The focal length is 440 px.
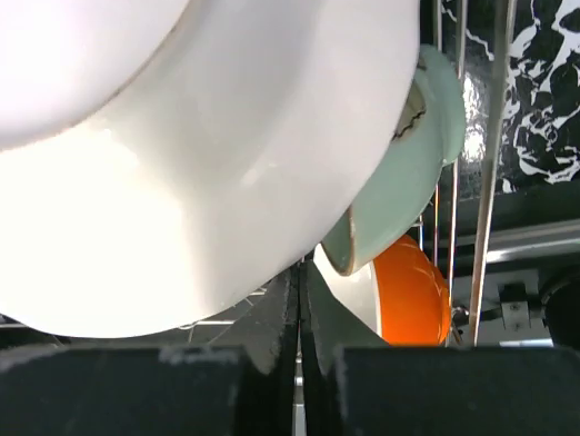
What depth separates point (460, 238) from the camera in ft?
1.004

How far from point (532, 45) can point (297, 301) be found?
0.198 metres

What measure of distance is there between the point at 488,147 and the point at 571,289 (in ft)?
0.349

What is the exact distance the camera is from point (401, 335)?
19.1 cm

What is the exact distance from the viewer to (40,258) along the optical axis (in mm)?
97

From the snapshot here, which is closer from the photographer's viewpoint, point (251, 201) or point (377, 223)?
point (251, 201)

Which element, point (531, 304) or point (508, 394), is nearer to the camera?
point (508, 394)

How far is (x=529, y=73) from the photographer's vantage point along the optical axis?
0.225 m

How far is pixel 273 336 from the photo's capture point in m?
0.083

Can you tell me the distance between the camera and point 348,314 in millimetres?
96

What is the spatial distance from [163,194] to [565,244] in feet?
0.911

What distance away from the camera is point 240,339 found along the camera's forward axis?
8.1 centimetres

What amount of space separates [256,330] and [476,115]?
21.0cm

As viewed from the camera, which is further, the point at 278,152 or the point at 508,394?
the point at 278,152

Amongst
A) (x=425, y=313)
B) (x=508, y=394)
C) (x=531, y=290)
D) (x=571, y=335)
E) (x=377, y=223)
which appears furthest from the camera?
(x=531, y=290)

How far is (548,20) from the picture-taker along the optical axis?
209 mm

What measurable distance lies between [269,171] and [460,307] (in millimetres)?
269

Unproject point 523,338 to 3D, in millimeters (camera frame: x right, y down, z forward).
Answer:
(174, 90, 316)

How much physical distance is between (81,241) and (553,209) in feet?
0.937

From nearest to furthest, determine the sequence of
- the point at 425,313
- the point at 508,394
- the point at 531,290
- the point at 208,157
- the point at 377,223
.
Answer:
the point at 508,394 < the point at 208,157 < the point at 377,223 < the point at 425,313 < the point at 531,290

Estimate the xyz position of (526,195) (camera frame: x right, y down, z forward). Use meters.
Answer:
(0.152, -0.015, 0.273)

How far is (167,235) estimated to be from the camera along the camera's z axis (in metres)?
0.093

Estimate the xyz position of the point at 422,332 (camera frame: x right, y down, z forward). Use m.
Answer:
(0.061, 0.052, 0.197)
